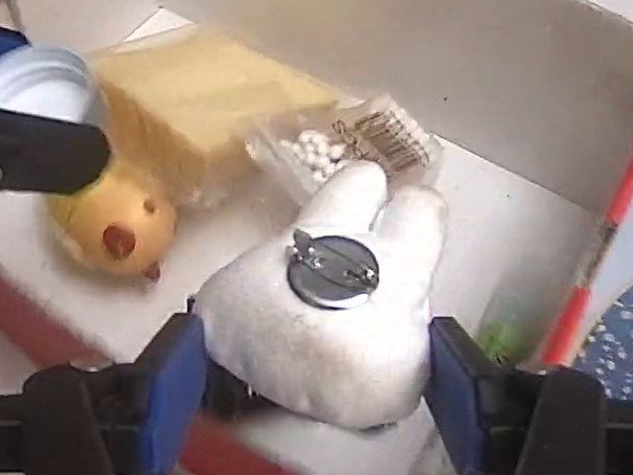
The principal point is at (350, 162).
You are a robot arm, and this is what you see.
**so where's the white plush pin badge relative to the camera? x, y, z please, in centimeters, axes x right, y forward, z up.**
(0.0, 13.6, -2.9)

